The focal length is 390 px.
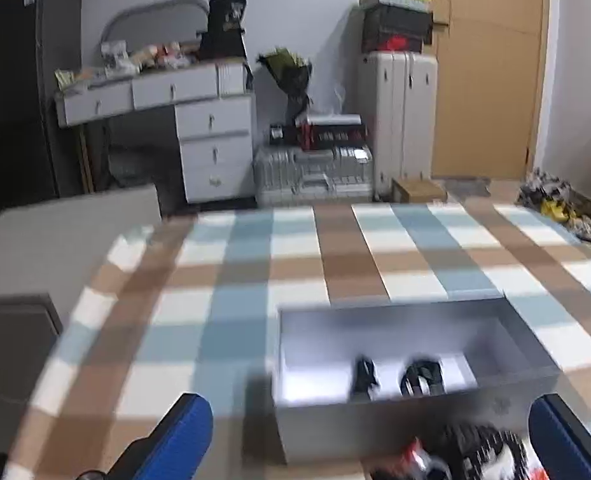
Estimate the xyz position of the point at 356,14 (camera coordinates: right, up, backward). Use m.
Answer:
(0.271, 1.244, -1.881)

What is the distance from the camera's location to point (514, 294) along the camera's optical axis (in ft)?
1.264

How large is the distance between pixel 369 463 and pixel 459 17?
2.369 meters

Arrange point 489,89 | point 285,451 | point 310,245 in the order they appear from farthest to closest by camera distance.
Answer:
1. point 489,89
2. point 310,245
3. point 285,451

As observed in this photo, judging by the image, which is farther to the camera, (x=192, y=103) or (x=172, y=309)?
(x=192, y=103)

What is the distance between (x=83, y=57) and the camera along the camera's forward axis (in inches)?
73.25

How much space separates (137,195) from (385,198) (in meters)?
1.340

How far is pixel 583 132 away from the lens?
1.770 m

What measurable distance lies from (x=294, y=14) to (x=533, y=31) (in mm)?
1453

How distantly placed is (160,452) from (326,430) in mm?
148

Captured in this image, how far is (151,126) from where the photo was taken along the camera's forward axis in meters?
2.040

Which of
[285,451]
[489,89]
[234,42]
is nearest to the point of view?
[285,451]

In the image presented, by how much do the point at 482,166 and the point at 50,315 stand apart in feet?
8.056

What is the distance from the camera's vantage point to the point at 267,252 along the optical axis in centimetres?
51.3

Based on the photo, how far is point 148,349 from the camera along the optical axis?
0.348m

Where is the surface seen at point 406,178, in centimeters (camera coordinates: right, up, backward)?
(49.5, 28.4, -171.7)

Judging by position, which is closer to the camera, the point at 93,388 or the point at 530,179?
the point at 93,388

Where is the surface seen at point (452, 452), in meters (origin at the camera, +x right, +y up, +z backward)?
(0.081, -0.113, -0.174)

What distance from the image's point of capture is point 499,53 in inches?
76.92

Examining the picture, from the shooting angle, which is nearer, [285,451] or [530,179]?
[285,451]

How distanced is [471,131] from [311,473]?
2381 mm

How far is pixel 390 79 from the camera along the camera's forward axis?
1565 millimetres

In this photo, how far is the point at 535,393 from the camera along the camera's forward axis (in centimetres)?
19.7
